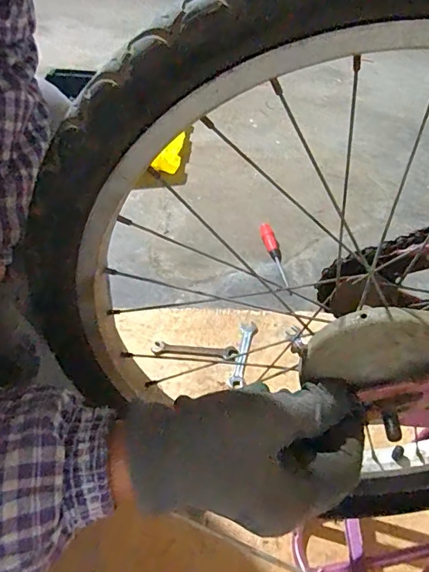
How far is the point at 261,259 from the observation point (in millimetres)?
1033

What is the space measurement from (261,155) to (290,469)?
4.330 feet

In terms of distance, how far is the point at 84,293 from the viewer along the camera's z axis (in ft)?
1.03

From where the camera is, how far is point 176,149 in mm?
1298

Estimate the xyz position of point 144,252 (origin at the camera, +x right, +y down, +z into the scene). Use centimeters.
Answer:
(-15.1, -8.8, 106.0)

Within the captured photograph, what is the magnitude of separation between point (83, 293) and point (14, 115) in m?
0.15

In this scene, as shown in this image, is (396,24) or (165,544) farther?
(165,544)

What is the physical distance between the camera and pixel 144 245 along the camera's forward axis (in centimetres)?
107.5

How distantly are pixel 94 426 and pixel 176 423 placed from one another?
0.05m

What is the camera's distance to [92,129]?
23.6 centimetres

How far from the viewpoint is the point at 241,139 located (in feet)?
4.82

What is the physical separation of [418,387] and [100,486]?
188 millimetres

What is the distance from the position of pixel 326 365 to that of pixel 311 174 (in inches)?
44.64

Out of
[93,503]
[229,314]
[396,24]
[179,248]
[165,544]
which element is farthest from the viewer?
[179,248]

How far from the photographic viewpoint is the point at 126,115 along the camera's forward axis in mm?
228

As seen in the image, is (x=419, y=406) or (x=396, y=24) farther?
(x=419, y=406)

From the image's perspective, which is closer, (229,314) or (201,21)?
(201,21)

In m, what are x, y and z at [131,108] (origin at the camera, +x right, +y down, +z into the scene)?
(-0.040, -0.091, 0.225)

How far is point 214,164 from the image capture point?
138.1 centimetres

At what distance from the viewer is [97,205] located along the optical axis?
26.7 centimetres

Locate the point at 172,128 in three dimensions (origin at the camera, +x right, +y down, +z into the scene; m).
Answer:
(-0.020, -0.084, 0.231)

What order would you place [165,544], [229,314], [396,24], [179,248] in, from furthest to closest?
[179,248]
[229,314]
[165,544]
[396,24]

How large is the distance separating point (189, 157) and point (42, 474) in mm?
1266
